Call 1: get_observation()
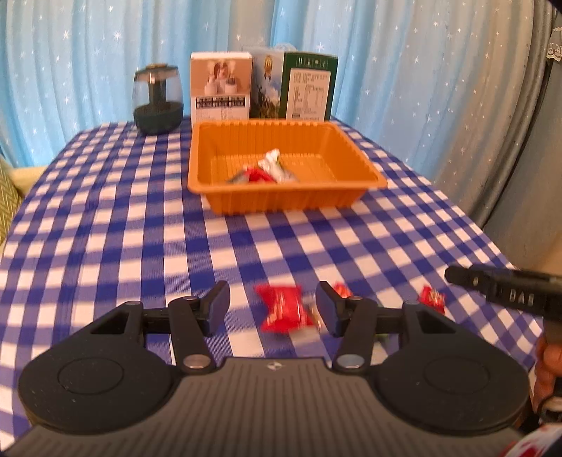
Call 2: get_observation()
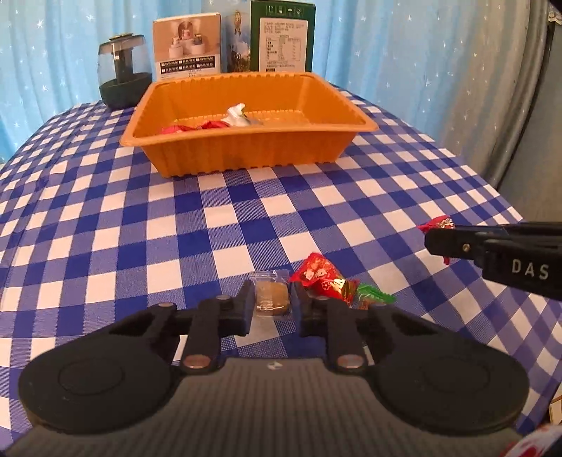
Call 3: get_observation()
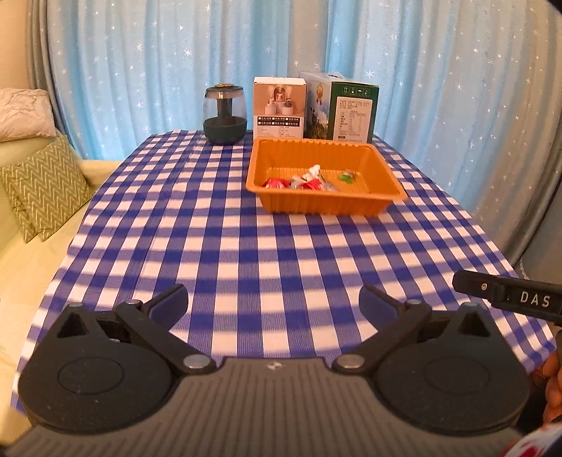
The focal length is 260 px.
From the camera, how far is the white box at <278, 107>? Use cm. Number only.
62.1
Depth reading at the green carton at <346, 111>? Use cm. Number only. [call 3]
55.8
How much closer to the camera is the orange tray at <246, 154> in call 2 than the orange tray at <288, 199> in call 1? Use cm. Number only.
7.9
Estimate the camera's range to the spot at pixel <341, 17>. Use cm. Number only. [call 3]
67.9
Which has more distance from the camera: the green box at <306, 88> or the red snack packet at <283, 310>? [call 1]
green box
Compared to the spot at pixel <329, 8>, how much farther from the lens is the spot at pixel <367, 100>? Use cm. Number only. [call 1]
24.2
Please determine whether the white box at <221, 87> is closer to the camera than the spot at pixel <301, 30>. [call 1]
Yes.
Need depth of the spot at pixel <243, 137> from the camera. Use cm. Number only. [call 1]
45.7
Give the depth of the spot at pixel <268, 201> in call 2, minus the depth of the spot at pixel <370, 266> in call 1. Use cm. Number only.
-5.4
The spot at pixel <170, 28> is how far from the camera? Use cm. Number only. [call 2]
36.7
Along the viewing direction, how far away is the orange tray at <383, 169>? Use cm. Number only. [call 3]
48.2
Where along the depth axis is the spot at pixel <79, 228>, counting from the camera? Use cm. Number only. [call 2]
21.1
